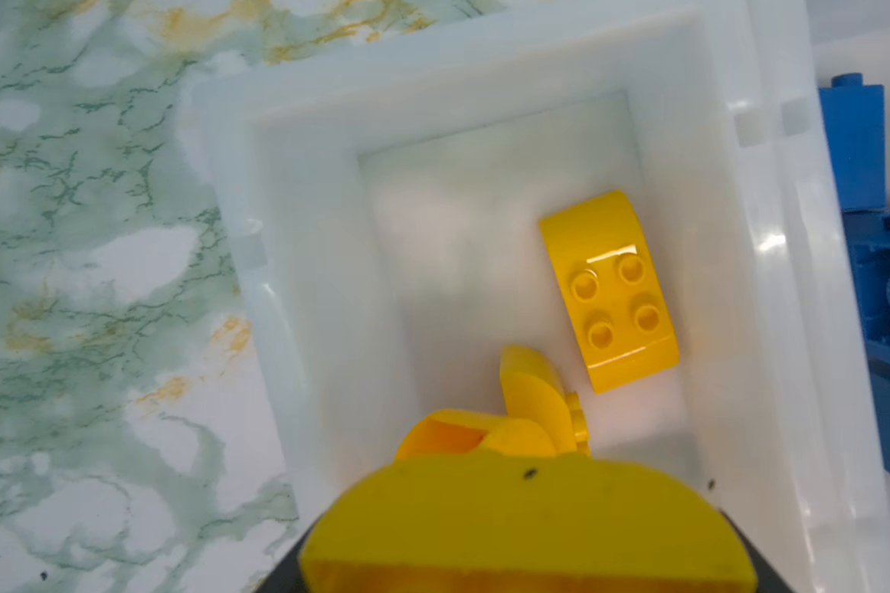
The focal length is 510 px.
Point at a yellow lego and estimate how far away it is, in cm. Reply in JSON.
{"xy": [593, 234], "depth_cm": 17.1}
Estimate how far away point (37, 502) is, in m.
0.197
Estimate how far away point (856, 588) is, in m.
0.118
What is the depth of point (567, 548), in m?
0.074
